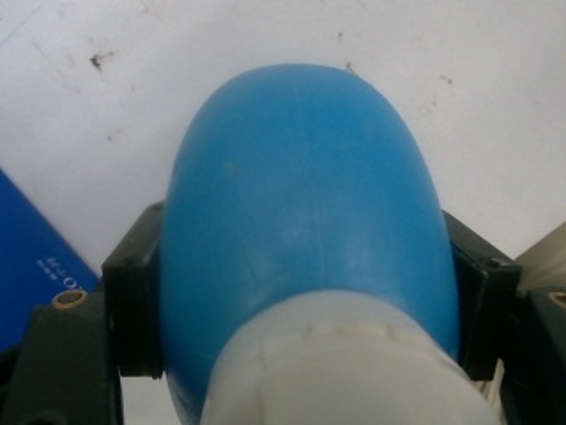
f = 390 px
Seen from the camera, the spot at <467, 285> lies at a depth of 8.3 centimeters.
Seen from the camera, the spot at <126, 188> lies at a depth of 22.4 centimeters.
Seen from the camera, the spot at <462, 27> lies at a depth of 23.0 centimeters.
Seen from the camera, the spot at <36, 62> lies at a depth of 20.5 centimeters.
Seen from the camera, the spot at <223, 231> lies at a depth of 7.3 centimeters.
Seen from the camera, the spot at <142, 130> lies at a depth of 21.9 centimeters.
